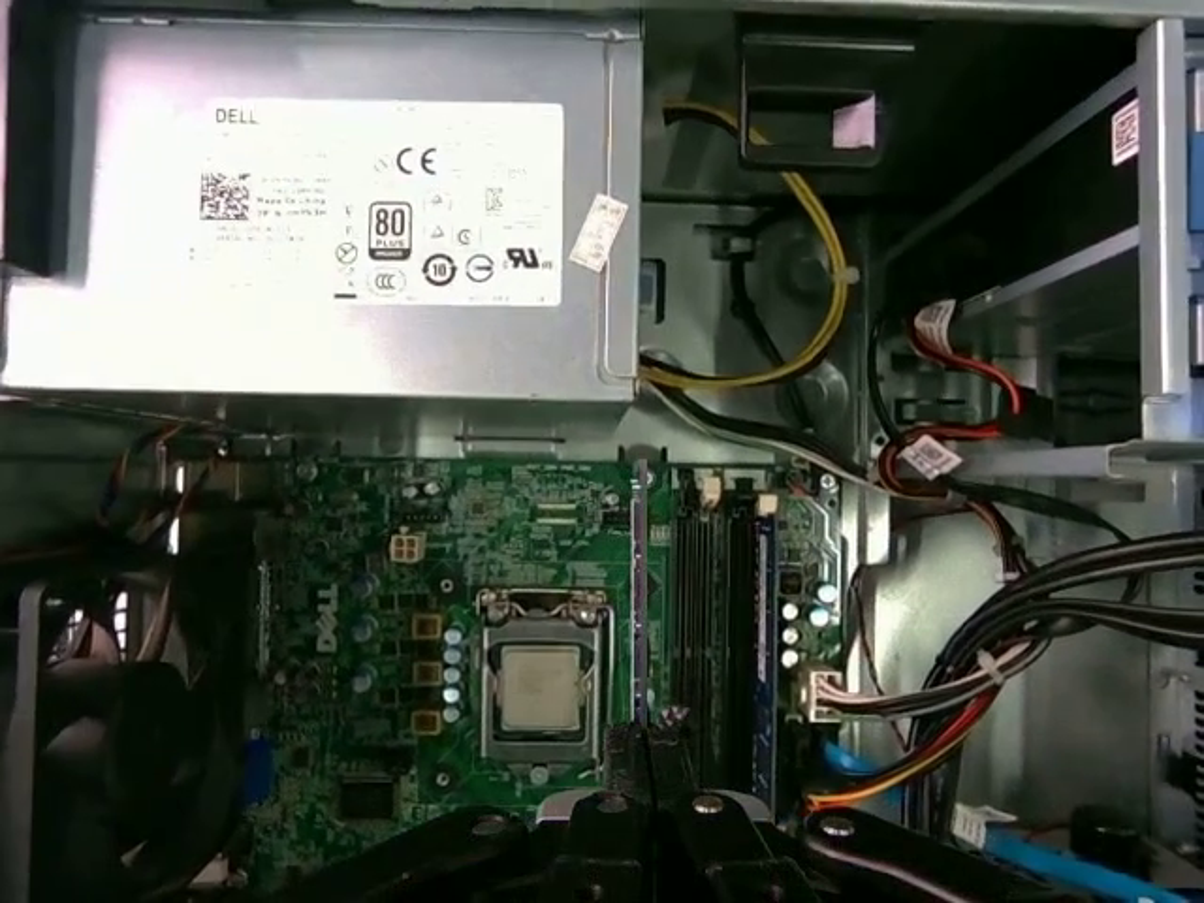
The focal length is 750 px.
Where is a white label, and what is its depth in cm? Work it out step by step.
Pixel: (335, 202)
Edge pixels: (201, 200), (562, 207)
Apparent span = √((562 - 201)² + (207 - 200)²) = 361 px
Physical span ≈ 7.4 cm
Depth = focal length · physical span / apparent span = 750 · 7.4 / 361 = 15.4 cm
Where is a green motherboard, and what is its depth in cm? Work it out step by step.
Pixel: (444, 663)
Edge pixels: (258, 672), (777, 678)
Apparent span = √((777 - 258)² + (678 - 672)²) = 519 px
Physical span ≈ 19.9 cm
Depth = focal length · physical span / apparent span = 750 · 19.9 / 519 = 28.8 cm
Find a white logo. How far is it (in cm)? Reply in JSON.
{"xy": [328, 610], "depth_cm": 29.1}
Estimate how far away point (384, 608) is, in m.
0.291
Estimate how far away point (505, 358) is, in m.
0.153
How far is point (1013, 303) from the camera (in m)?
0.220
